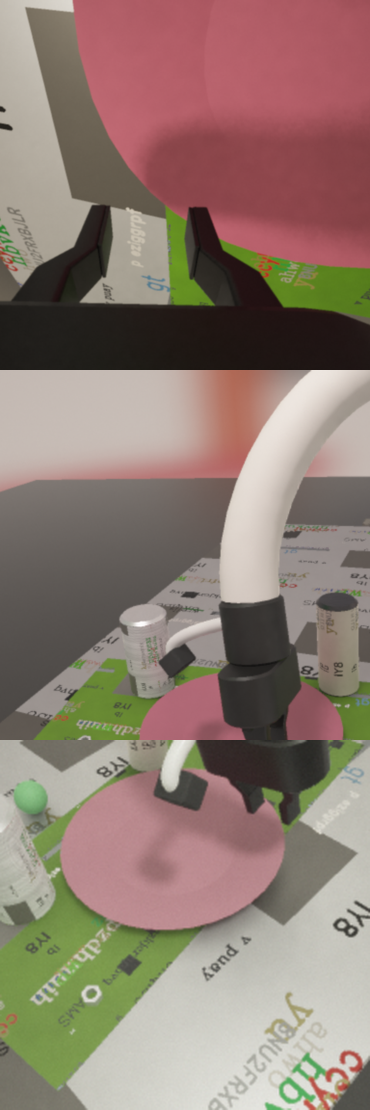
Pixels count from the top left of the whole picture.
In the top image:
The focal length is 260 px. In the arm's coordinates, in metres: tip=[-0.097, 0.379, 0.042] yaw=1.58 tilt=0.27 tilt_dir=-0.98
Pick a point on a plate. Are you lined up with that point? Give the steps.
Plate: at (298, 120)
Going straight down, the gripper lands at: (165, 172)
Error right in the picture ≈ 0.060 m
Error up in the picture ≈ 0.037 m
Picture right, in the arm's axes = (cos(yaw), sin(yaw)) = (cos(1.58), sin(1.58)) = (-0.009, 1.000)
Picture up, in the arm's axes = (-sin(yaw), cos(yaw)) = (-1.000, -0.009)
Move = error right * picture right + error up * picture up = 0.060 * (-0.009, 1.000) + 0.037 * (-1.000, -0.009) = (-0.038, 0.060) m
New position = tip + move = (-0.097, 0.379) + (-0.038, 0.060) = (-0.135, 0.439) m
Distance to move = sqrt((-0.038)^2 + 0.060^2) = 0.071 m
Lined up (within 0.02 m)? 0.071 >= 0.02, so no
